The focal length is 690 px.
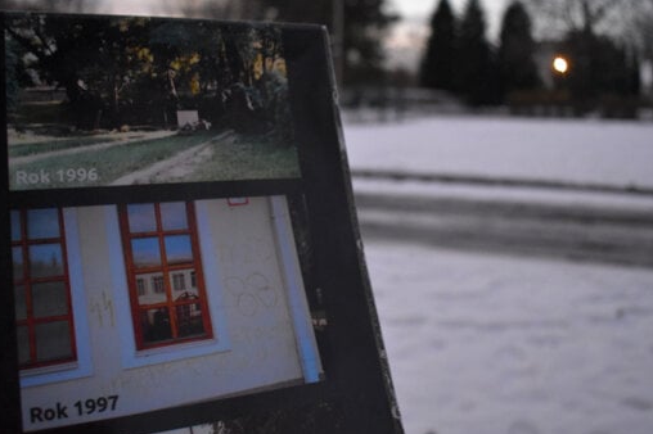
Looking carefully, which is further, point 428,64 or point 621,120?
point 428,64

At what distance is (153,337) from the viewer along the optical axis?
62.2 inches

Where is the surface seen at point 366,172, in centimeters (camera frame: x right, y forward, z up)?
(82, 1388, 90)

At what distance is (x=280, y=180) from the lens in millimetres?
1768

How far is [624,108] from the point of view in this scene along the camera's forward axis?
3216 centimetres

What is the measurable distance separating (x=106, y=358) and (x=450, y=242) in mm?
6725

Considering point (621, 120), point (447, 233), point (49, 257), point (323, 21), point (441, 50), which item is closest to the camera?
point (49, 257)

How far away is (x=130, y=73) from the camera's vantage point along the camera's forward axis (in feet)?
5.39

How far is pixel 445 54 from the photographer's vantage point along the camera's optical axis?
55.6 meters

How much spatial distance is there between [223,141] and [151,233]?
29cm

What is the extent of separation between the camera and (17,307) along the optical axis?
1.47 meters

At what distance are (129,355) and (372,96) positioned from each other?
3697 cm

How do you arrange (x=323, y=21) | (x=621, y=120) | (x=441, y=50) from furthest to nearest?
(x=441, y=50), (x=323, y=21), (x=621, y=120)

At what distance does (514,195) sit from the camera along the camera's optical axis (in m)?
11.4

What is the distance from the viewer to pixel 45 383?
148 centimetres

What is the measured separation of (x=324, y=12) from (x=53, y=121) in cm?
3838

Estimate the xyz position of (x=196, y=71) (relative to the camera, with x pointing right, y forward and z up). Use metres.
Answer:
(-0.33, 1.71, 0.37)

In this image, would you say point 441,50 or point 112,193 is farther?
point 441,50

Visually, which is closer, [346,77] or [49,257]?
[49,257]

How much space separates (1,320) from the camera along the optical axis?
145 centimetres

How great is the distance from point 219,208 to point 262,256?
164 millimetres

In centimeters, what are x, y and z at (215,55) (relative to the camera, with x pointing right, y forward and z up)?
(-28, 174, 41)

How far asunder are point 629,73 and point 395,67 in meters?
23.3
